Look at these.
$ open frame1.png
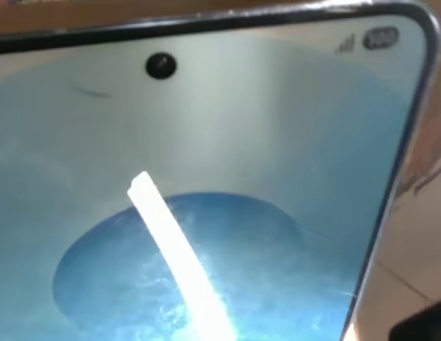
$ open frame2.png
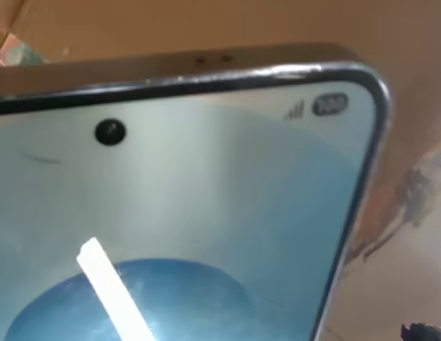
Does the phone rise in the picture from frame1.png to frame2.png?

no

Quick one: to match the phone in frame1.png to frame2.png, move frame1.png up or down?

down

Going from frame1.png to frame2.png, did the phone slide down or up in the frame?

down

